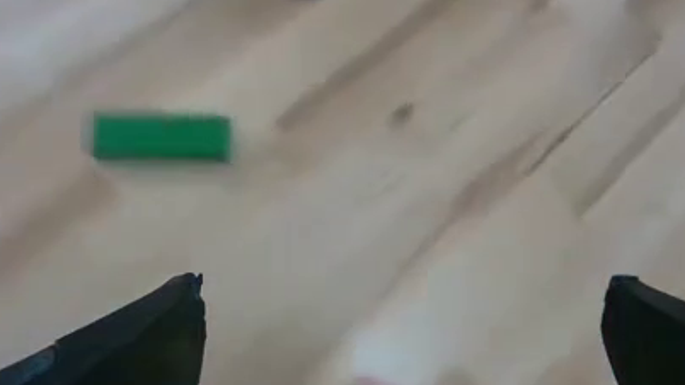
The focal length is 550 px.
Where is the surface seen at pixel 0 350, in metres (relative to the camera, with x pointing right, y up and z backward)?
(-0.173, -0.080, -0.280)

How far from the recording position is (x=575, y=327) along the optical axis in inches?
13.07

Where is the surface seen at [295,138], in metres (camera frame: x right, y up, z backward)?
(-0.028, 0.032, -0.336)

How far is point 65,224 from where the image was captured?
0.990 feet

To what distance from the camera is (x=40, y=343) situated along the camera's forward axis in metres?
0.284

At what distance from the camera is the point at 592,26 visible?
0.396 metres

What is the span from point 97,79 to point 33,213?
0.085m

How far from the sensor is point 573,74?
38.3 centimetres

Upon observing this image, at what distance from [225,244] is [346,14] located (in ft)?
0.559

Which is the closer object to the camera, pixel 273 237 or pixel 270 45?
pixel 273 237

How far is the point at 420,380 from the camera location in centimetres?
30.9

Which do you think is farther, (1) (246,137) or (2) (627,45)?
(2) (627,45)

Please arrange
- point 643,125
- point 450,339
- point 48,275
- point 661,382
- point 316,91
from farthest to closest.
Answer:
point 643,125
point 316,91
point 450,339
point 48,275
point 661,382

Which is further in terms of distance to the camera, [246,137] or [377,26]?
[377,26]

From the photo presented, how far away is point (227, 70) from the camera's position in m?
0.341

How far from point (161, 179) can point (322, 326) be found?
12.4 cm

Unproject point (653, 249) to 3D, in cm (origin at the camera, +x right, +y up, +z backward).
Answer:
(20.5, -3.8, -35.6)

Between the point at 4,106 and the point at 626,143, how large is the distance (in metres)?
0.390

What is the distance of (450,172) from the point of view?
347 mm

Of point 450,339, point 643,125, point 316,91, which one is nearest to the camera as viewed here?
point 450,339

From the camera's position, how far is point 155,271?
30.2 centimetres

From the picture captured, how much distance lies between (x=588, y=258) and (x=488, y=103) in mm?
119

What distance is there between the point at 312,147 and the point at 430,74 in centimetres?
9.5
